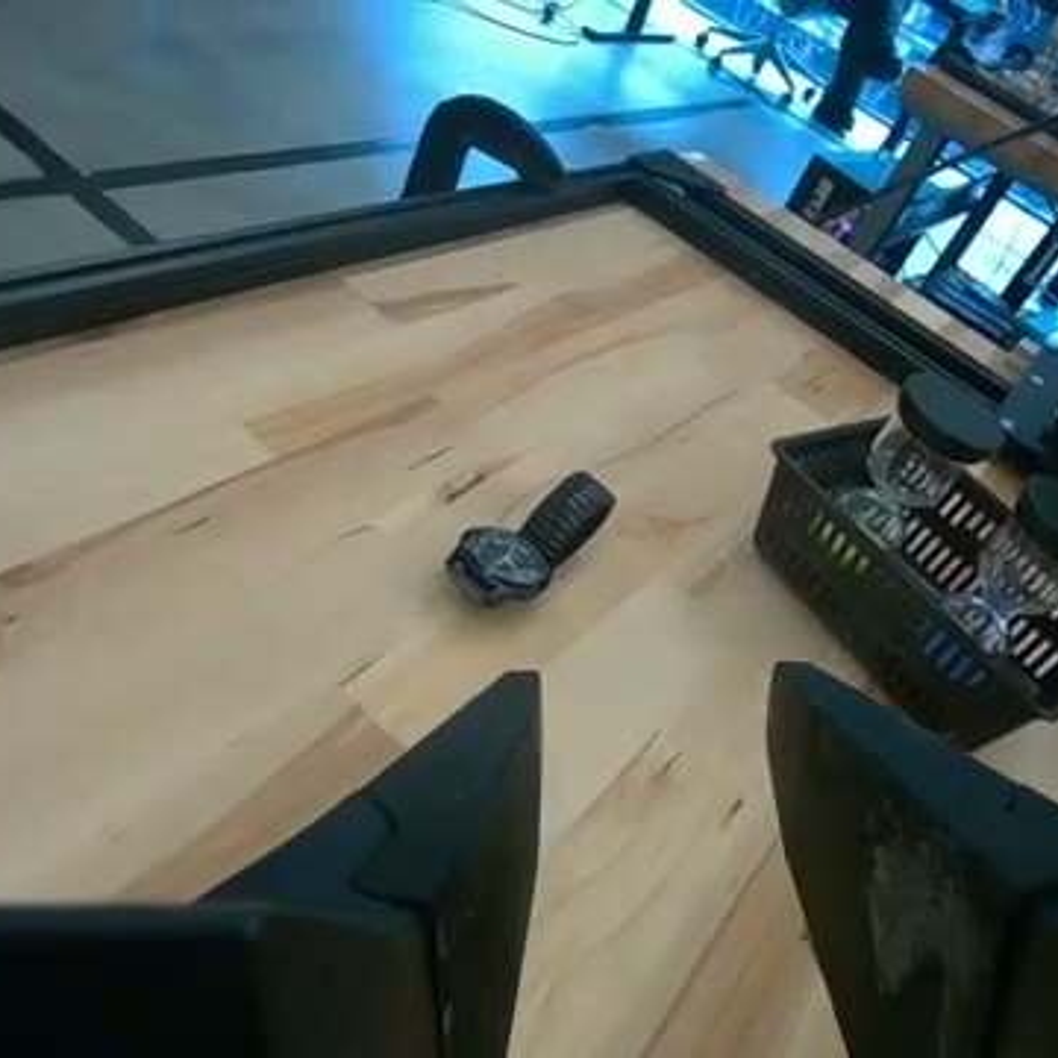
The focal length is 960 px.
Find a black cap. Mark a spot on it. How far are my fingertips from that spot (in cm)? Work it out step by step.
Where the fingertips would meet: pixel (667, 704), depth ≈ 11.0 cm
Black cap: pixel (956, 424), depth ≈ 37.7 cm
Forward = object depth - fingertip depth = 37.7 - 11.0 = 26.7 cm
Right of the fingertips ≈ 13.9 cm
Down from the fingertips ≈ -6.4 cm
Straight-line distance = √(forward² + right² + down²) = √(26.7² + 13.9² + (-6.4)²) = 30.8 cm
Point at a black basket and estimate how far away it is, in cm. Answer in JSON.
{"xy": [974, 692], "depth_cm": 36.8}
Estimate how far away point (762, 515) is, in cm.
42.9
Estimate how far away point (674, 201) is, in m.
0.69
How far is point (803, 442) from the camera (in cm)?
42.0
